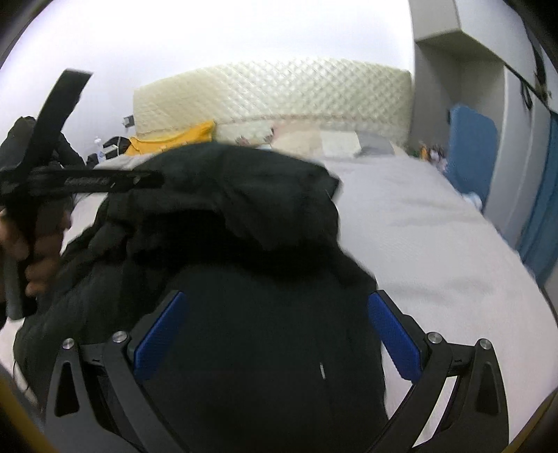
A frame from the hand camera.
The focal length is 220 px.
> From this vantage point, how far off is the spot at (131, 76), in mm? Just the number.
967
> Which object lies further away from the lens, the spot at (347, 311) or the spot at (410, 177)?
spot at (410, 177)
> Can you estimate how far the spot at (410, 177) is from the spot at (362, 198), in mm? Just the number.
264
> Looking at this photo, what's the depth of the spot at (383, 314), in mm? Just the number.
92
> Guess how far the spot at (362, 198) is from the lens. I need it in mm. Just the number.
516
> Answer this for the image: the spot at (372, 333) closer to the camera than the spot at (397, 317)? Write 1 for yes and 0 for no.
0
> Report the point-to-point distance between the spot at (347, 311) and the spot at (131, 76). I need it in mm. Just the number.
1807
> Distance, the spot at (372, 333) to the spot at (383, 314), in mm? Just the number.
128
